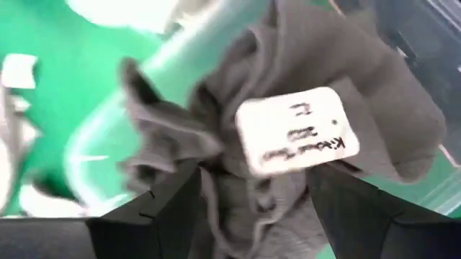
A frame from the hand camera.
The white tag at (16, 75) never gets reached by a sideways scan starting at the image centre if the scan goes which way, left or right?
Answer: right
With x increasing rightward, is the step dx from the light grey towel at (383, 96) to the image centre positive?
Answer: no
